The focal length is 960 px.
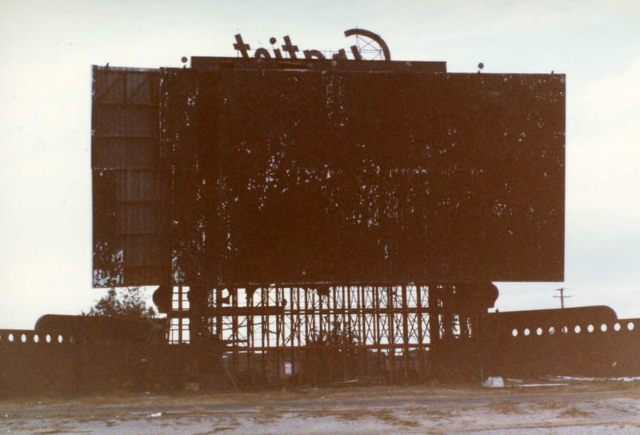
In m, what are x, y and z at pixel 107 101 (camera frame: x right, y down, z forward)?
(-9.97, -5.42, 44.97)

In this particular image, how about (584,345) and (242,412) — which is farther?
(584,345)

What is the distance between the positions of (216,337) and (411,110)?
47.4 feet

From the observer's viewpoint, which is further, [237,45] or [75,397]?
[237,45]

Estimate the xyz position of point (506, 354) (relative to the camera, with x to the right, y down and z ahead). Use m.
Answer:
(9.16, 6.76, 47.22)

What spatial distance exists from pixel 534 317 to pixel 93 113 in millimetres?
23323

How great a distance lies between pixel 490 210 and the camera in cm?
4597

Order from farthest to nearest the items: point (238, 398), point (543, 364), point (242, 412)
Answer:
1. point (543, 364)
2. point (238, 398)
3. point (242, 412)

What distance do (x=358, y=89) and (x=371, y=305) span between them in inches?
439

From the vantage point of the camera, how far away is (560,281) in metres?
47.0

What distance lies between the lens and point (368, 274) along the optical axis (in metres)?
45.6

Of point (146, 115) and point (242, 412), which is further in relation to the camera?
point (146, 115)

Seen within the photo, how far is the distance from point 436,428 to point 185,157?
24.3m

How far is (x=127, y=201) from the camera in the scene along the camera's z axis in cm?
4456

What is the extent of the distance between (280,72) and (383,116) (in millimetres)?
5295

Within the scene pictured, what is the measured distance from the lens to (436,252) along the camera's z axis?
45781mm

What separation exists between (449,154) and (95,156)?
16.6m

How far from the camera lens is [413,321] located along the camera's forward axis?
48.0 metres

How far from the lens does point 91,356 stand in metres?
44.1

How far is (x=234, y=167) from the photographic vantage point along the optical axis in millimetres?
44688

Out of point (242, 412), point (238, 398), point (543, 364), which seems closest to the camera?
point (242, 412)

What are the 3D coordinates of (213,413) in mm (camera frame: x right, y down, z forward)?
(-3326, 6091, 29844)

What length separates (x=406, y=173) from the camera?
45500mm
